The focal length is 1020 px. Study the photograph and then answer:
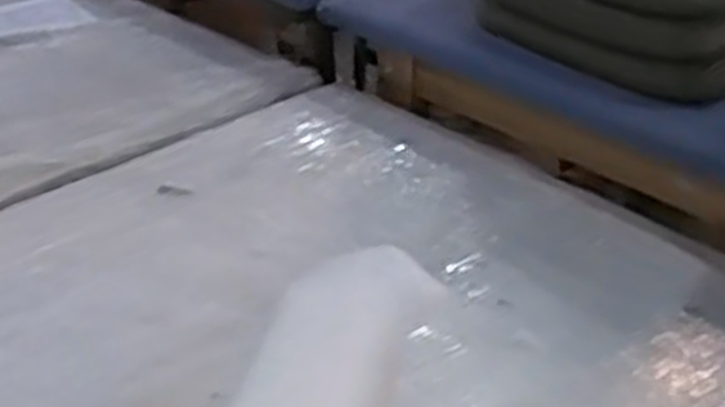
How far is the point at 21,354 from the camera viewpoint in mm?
1173

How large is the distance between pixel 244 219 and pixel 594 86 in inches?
22.56

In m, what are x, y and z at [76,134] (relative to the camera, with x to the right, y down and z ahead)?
(-0.468, -0.112, 1.634)

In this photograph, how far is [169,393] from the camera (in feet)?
3.68

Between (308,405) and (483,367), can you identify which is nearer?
(308,405)

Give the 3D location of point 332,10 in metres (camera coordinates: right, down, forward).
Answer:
(-0.056, -0.357, 1.882)

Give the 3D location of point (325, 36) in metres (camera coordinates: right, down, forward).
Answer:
(-0.071, -0.312, 1.896)

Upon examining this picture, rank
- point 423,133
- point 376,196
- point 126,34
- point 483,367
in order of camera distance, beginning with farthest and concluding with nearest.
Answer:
point 126,34 → point 423,133 → point 376,196 → point 483,367

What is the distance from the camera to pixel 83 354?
1.17 metres

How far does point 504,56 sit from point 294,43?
0.45 m

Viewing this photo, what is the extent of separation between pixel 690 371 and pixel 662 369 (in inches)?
1.21

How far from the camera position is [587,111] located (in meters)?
1.57

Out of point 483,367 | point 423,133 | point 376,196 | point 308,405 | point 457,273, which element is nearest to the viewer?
point 308,405

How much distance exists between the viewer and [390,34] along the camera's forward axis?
5.897ft

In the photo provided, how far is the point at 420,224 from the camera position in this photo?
4.706ft

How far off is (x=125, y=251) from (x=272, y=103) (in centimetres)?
49.0

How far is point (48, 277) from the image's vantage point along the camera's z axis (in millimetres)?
1301

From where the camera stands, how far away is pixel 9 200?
58.51 inches

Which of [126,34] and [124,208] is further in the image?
[126,34]

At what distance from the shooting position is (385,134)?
5.460ft

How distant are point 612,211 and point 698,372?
37.2cm

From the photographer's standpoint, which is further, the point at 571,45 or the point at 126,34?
the point at 126,34

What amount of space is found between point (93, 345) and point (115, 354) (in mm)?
31
